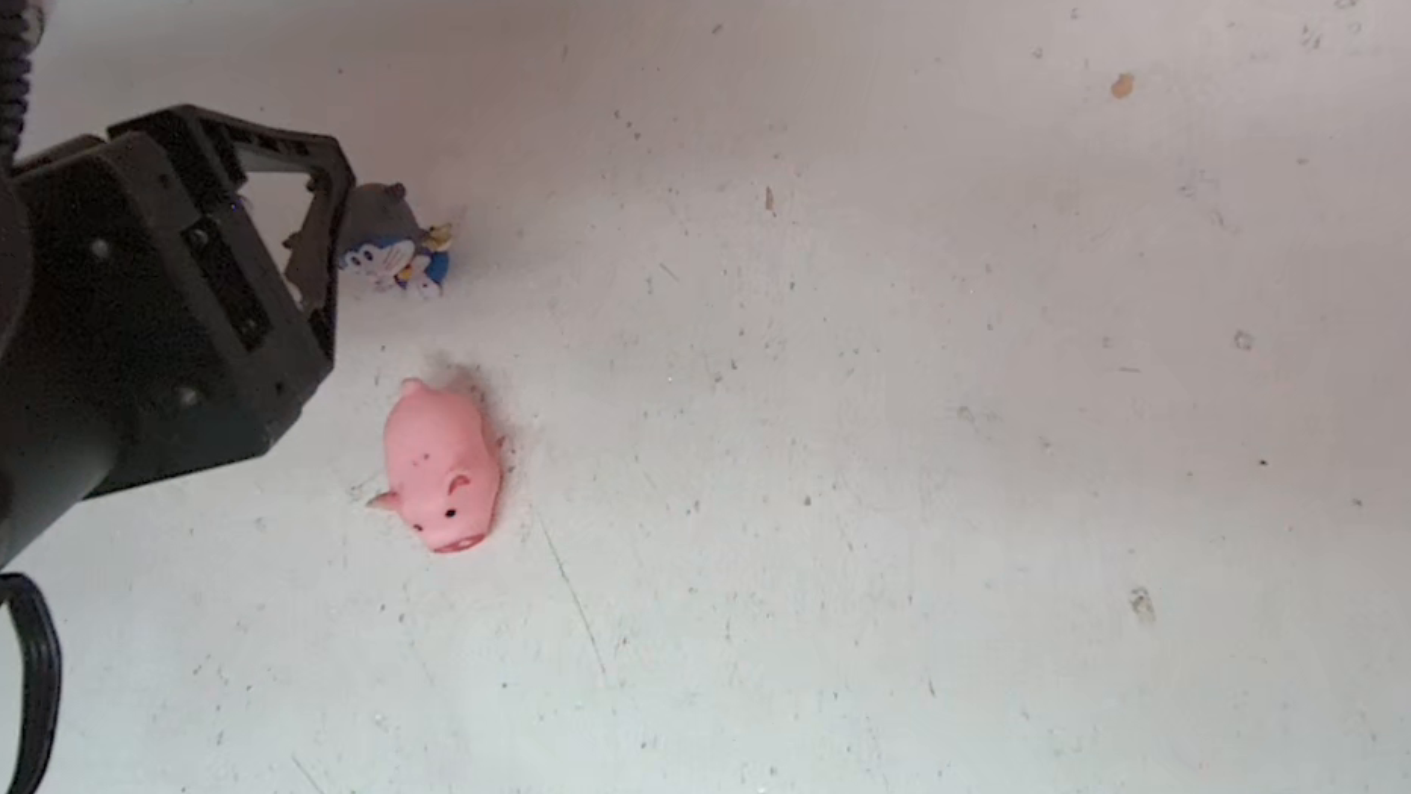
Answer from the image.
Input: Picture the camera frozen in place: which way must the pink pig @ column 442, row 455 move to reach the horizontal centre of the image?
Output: Right.
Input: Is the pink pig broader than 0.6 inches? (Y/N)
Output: Y.
